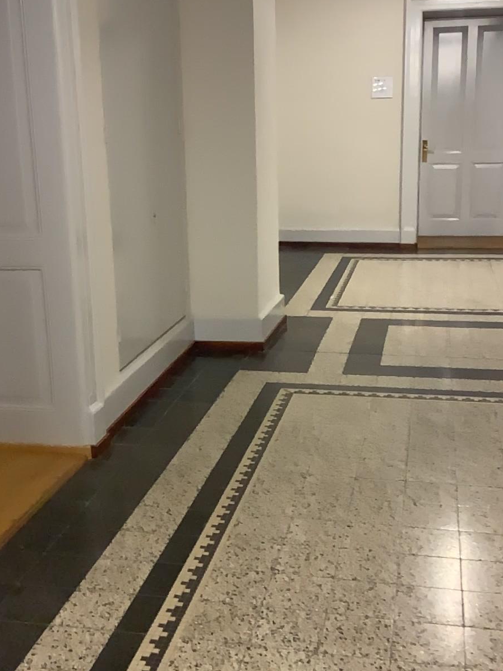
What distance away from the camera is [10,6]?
3.50 m

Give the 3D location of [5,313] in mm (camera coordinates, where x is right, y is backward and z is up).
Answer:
(-1053, -3855, 95)

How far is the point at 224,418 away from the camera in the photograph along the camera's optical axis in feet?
14.2

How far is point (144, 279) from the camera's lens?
4773mm

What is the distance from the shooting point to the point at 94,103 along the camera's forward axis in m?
3.73

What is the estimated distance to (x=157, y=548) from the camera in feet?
10.1

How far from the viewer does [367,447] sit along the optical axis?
13.0ft

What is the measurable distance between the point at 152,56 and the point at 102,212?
1.28m

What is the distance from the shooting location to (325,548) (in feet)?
10.1

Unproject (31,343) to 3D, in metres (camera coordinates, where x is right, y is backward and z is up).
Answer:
(-0.95, -3.86, -0.03)

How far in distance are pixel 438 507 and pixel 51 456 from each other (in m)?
1.64

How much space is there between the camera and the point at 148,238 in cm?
481

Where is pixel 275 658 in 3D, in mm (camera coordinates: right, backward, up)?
(65, -2483, -882)

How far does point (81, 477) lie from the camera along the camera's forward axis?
145 inches

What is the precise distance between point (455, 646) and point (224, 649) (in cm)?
64
